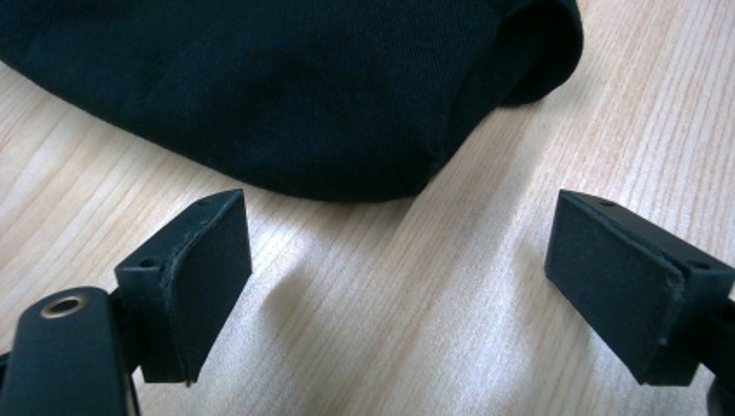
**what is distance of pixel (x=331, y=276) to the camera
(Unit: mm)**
111 mm

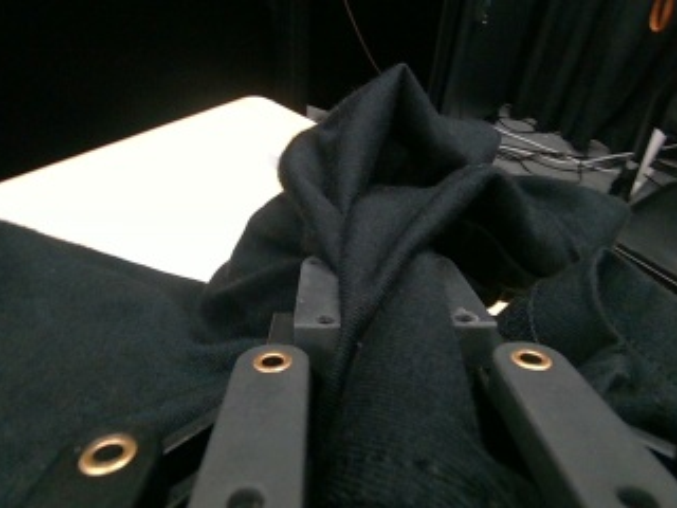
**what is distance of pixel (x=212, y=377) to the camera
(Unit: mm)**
103 mm

